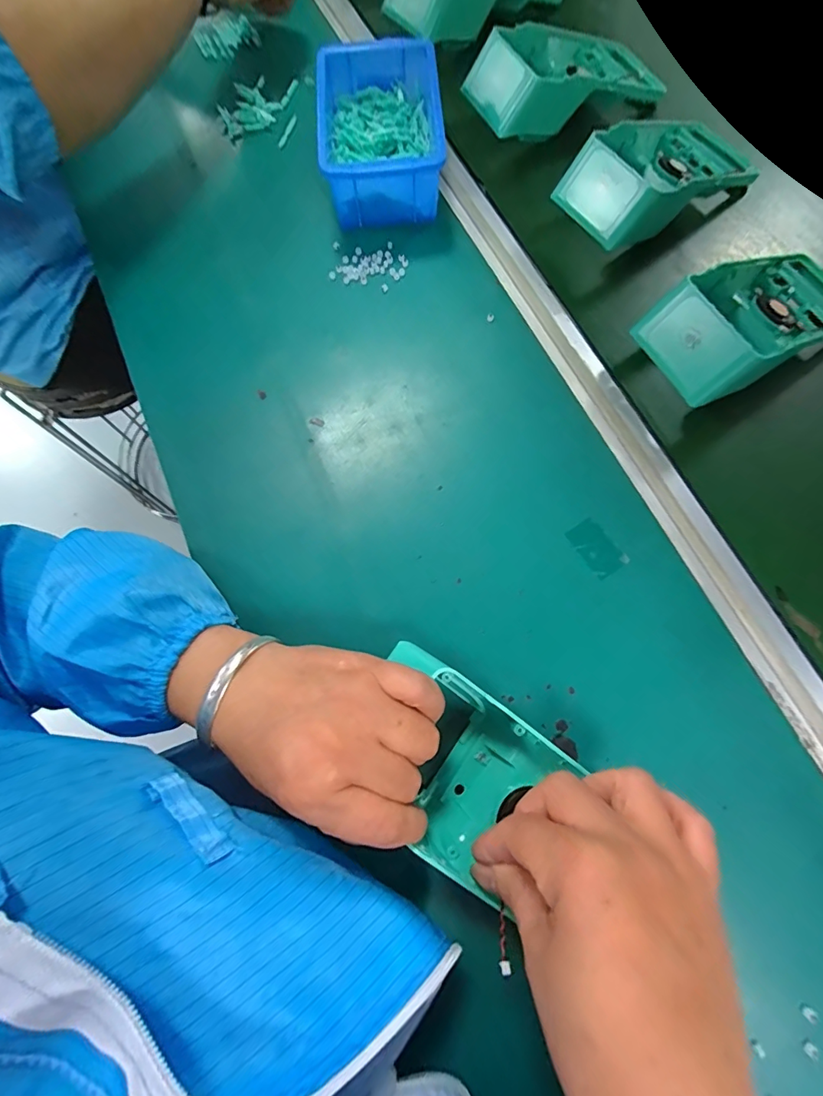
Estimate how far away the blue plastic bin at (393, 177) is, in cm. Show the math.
Edges: (379, 40), (379, 227)
True size ~ 16.0 cm
Size in the image = 227 - 40 = 187 px
Focal length ~ 450 px
Depth = focal length * true size / size in the image = 450 * 16.0 / 187 = 38.5 cm
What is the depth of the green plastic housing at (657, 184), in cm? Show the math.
Edges: (564, 212), (721, 139)
True size ~ 14.5 cm
Size in the image = sqrt((721 - 564)**2 + (212 - 139)**2) = 173 px
Depth = focal length * true size / size in the image = 450 * 14.5 / 173 = 37.7 cm
